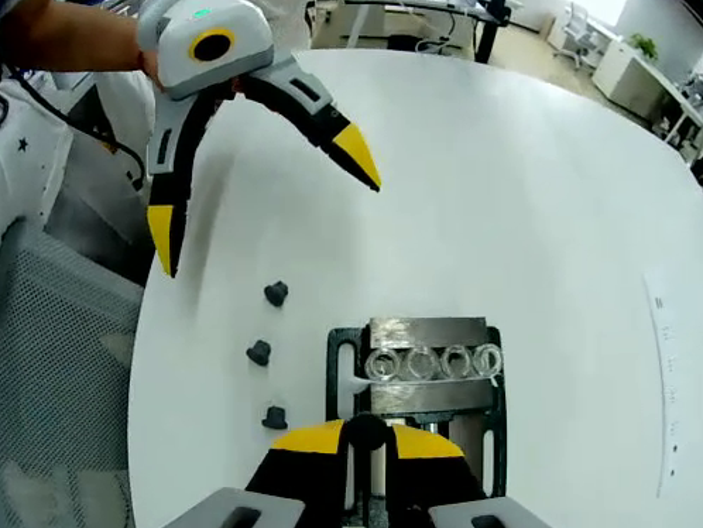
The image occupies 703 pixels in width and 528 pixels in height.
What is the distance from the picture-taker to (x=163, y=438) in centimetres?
18.3

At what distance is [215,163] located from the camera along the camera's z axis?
31.2cm

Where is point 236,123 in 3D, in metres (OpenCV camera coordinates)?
(-0.152, -0.187, 0.345)

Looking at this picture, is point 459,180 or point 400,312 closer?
point 400,312

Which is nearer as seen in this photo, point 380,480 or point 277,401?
point 380,480

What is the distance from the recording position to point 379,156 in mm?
312

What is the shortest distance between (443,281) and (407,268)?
3.3cm

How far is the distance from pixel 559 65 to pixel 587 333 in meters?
3.761

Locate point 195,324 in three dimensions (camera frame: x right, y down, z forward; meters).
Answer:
(-0.134, 0.050, 0.228)

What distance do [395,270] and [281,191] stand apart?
13.8cm

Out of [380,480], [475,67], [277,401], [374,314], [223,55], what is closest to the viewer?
[223,55]

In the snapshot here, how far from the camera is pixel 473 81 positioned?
1.343ft

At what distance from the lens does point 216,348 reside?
22.0 cm

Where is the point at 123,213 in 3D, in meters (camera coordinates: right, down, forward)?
(-0.269, -0.063, 0.276)

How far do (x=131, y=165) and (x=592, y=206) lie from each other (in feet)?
2.157

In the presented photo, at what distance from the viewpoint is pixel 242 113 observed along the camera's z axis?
1.165ft

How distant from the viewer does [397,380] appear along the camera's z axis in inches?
6.57

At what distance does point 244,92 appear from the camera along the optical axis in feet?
0.625

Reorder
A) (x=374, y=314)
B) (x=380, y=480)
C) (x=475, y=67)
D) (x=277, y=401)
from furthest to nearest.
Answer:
(x=475, y=67) > (x=374, y=314) > (x=277, y=401) > (x=380, y=480)

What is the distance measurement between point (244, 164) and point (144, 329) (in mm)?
203

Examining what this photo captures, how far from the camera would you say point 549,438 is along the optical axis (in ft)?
0.596

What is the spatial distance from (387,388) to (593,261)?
0.278 meters

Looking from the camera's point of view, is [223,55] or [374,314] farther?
[374,314]
